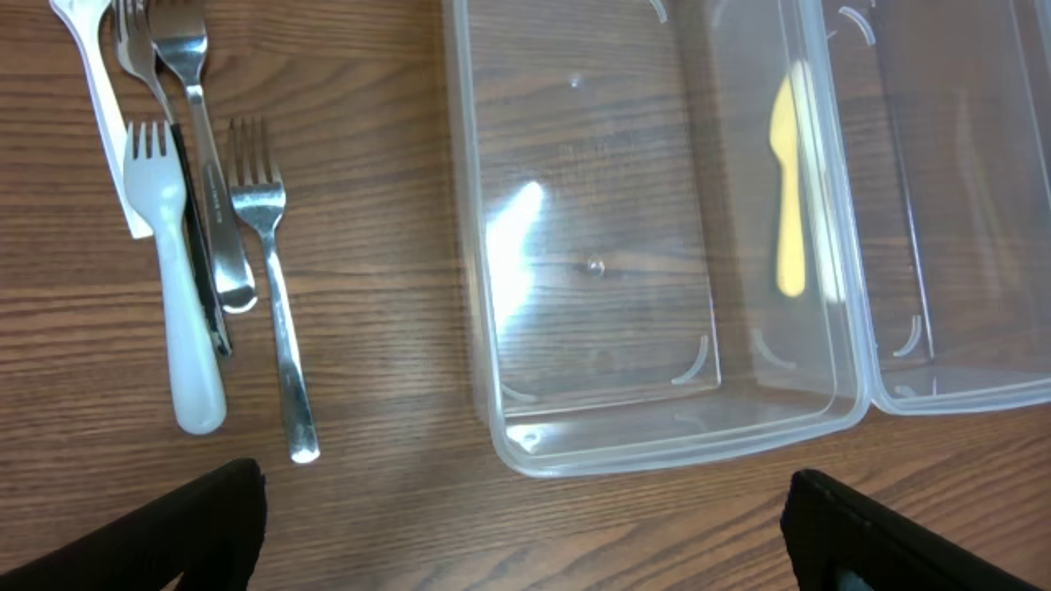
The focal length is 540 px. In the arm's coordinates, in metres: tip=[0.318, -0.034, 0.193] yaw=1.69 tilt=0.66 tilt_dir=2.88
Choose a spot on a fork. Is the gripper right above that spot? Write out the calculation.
Fork: at (257, 196)
Where the gripper would land: (420, 411)
Error right in the picture ≈ -0.088 m
Error up in the picture ≈ 0.109 m
Picture right, in the arm's axes = (cos(yaw), sin(yaw)) = (cos(1.69), sin(1.69)) = (-0.119, 0.993)
Picture up, in the arm's axes = (-sin(yaw), cos(yaw)) = (-0.993, -0.119)
Move = error right * picture right + error up * picture up = -0.088 * (-0.119, 0.993) + 0.109 * (-0.993, -0.119) = (-0.098, -0.100) m
New position = tip + move = (0.318, -0.034) + (-0.098, -0.100) = (0.220, -0.134) m
Length of the move = sqrt((-0.098)^2 + (-0.100)^2) = 0.140 m
Lined up (within 0.02 m)? 0.140 >= 0.02, so no
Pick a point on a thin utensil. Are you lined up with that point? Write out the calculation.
Thin utensil: at (155, 186)
Where the gripper would land: (420, 411)
Error right in the picture ≈ -0.133 m
Error up in the picture ≈ 0.109 m
Picture right, in the arm's axes = (cos(yaw), sin(yaw)) = (cos(1.69), sin(1.69)) = (-0.119, 0.993)
Picture up, in the arm's axes = (-sin(yaw), cos(yaw)) = (-0.993, -0.119)
Move = error right * picture right + error up * picture up = -0.133 * (-0.119, 0.993) + 0.109 * (-0.993, -0.119) = (-0.092, -0.145) m
New position = tip + move = (0.318, -0.034) + (-0.092, -0.145) = (0.226, -0.179) m
Length of the move = sqrt((-0.092)^2 + (-0.145)^2) = 0.172 m
Lined up (within 0.02 m)? 0.172 >= 0.02, so no
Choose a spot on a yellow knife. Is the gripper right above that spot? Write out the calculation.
Yellow knife: at (782, 122)
Where the gripper would land: (420, 411)
Error right in the picture ≈ 0.182 m
Error up in the picture ≈ 0.158 m
Picture right, in the arm's axes = (cos(yaw), sin(yaw)) = (cos(1.69), sin(1.69)) = (-0.119, 0.993)
Picture up, in the arm's axes = (-sin(yaw), cos(yaw)) = (-0.993, -0.119)
Move = error right * picture right + error up * picture up = 0.182 * (-0.119, 0.993) + 0.158 * (-0.993, -0.119) = (-0.179, 0.162) m
New position = tip + move = (0.318, -0.034) + (-0.179, 0.162) = (0.139, 0.128) m
Length of the move = sqrt((-0.179)^2 + 0.162^2) = 0.241 m
Lined up (within 0.02 m)? 0.241 >= 0.02, so no
